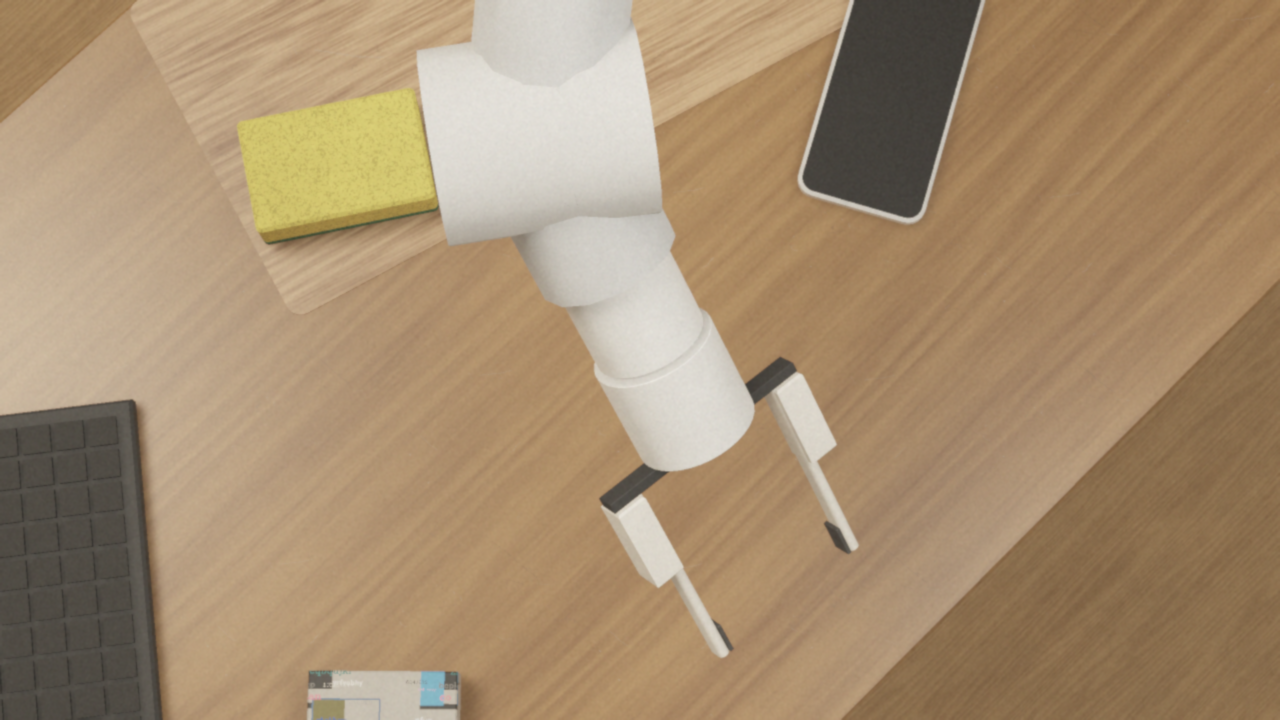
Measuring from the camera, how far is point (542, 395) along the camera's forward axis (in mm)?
1320

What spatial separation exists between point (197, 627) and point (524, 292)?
269 mm

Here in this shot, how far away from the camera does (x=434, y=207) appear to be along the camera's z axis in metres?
1.33

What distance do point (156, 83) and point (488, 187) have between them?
0.48m

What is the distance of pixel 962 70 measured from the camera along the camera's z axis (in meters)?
1.35

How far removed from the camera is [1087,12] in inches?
53.82

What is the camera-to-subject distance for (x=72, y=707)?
50.00 inches

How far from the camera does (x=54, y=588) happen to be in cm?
128.3

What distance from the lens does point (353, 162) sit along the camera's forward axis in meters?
1.31

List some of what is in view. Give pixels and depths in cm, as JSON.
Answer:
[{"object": "sponge", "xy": [337, 166], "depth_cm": 131.1}]

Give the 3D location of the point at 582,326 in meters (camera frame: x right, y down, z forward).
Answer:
(-0.026, -0.015, 1.010)

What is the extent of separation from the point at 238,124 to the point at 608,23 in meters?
0.44

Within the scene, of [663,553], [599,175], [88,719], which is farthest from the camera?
[88,719]

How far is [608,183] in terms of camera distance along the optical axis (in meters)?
0.95

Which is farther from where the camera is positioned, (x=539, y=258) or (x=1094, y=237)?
(x=1094, y=237)

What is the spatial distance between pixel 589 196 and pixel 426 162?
0.38 metres

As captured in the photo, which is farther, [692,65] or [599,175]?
[692,65]

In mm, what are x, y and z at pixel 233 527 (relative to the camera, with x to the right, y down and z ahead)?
(-233, 96, 1304)
